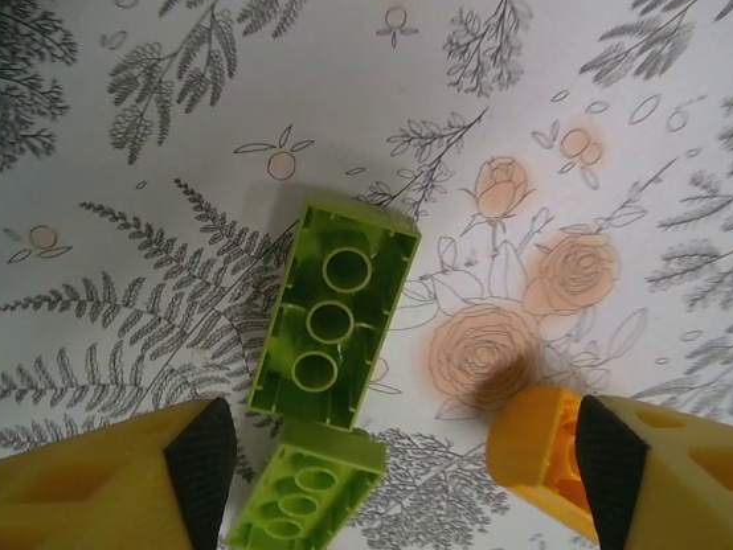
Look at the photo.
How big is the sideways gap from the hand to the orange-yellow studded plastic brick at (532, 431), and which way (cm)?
Right 4.0 cm

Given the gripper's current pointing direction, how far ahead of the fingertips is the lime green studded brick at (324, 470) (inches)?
~1.4 in

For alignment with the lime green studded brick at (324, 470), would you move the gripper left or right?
Left

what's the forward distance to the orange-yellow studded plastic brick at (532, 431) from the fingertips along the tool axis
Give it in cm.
~4.7 cm

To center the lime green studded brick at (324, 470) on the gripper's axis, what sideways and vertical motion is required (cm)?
Left 2.2 cm, down 5.5 cm

